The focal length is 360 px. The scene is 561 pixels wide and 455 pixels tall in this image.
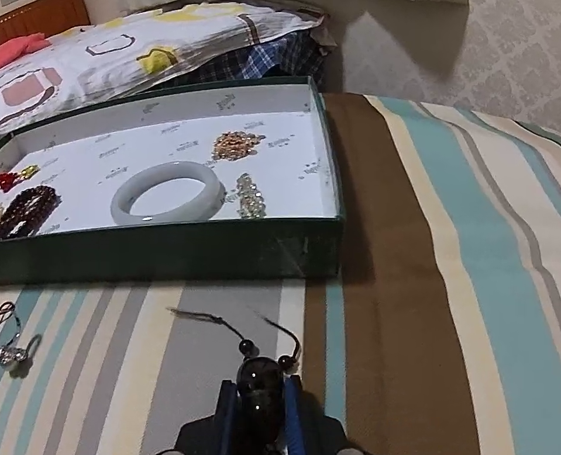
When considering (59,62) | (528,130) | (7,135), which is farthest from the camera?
(59,62)

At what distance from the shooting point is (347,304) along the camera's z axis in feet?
0.501

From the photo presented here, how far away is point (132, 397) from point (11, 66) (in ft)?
5.403

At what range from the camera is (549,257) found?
6.82 inches

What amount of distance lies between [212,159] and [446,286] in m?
0.182

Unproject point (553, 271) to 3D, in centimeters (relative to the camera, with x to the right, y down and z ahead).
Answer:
(16.0, 1.5, 16.5)

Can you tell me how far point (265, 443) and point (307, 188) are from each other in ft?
0.508

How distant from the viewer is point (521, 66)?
22.16 inches

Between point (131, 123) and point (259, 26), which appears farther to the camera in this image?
point (259, 26)

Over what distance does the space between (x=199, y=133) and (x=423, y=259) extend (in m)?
0.214

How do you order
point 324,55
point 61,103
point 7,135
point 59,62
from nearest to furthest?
point 7,135 → point 61,103 → point 59,62 → point 324,55

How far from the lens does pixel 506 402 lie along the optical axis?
110mm

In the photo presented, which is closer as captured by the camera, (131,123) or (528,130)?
(131,123)

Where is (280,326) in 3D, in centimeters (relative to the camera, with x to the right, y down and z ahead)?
(0.0, 4.1, 14.6)

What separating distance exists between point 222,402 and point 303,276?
0.080 meters

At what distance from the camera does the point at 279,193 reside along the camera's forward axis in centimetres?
22.0

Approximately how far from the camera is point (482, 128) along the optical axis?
33.5 centimetres

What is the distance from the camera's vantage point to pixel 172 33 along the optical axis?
73.5 centimetres

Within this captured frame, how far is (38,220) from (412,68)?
32.88 inches

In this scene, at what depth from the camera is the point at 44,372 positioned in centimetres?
12.8

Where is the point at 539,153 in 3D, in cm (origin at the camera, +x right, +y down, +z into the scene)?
(24.5, -8.6, 27.2)

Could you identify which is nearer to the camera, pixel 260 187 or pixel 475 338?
pixel 475 338

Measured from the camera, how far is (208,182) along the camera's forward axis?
22.2cm
